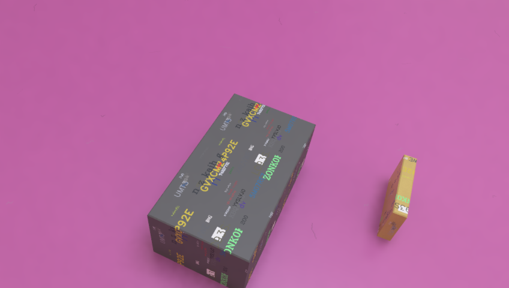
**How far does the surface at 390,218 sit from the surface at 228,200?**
12.9 cm.

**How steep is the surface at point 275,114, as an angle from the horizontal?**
0°.

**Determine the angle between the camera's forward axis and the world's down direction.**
40°.

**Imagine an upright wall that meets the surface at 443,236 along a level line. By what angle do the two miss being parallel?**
90°.

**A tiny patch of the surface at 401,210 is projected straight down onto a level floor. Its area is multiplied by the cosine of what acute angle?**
1°.

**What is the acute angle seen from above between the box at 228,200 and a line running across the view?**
66°.

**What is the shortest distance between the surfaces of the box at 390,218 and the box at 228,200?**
7.8 cm.

